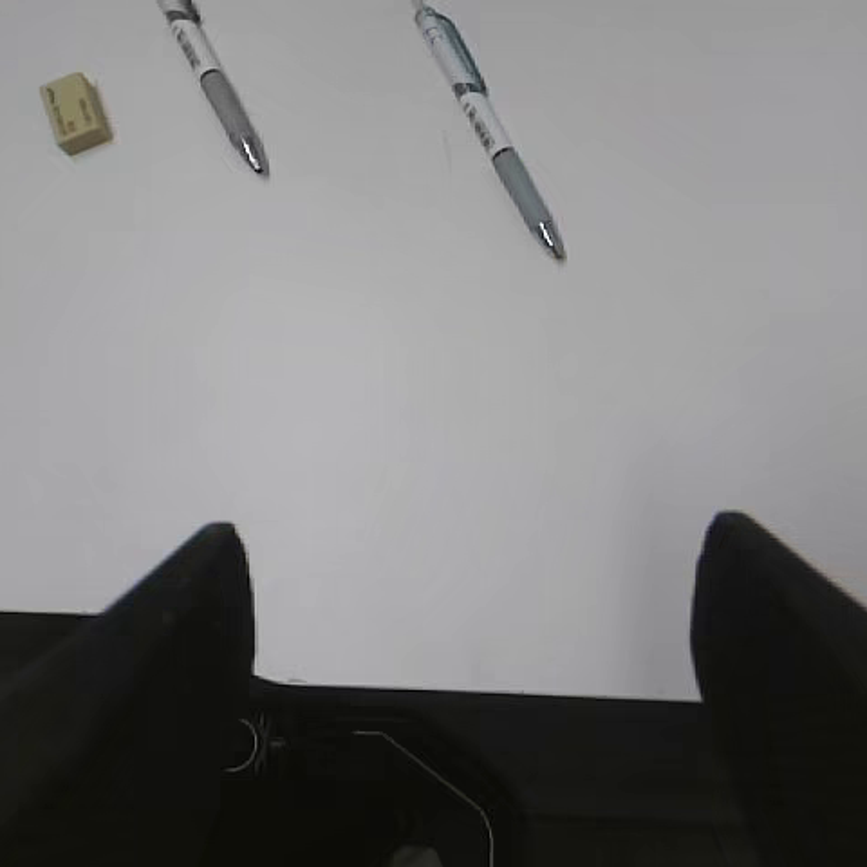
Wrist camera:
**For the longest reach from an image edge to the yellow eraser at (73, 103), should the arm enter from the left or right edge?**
right

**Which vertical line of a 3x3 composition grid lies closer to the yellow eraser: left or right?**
left

